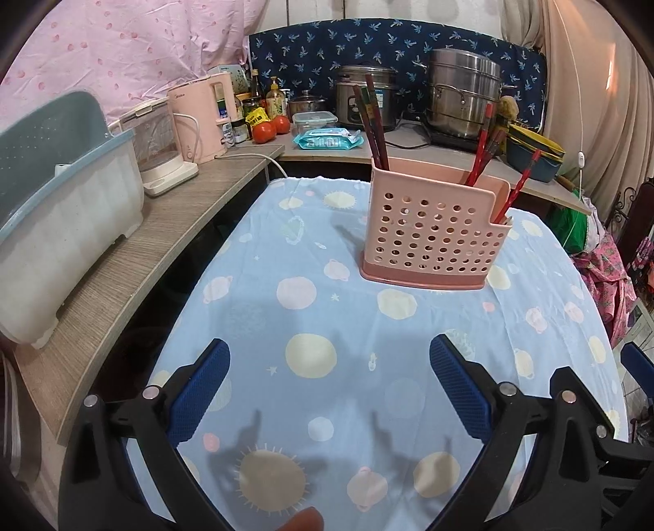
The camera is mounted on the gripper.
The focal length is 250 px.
Of the spot at (260, 360) and the spot at (316, 77), the one nearer the lens is the spot at (260, 360).
A string stretched from the spot at (375, 150) to the spot at (316, 77) would measure 104.7 centimeters.
For the spot at (375, 150) versus the spot at (334, 240), closer to the camera is the spot at (375, 150).
The range from the camera to the spot at (268, 241) is 37.9 centimeters.
The depth of the spot at (404, 257) is 29.3 centimeters.
Between the spot at (404, 257) and the spot at (268, 241), the distance is 20.4 centimeters.
From the viewpoint of this photo, the spot at (493, 374) is 21.6 centimeters away.
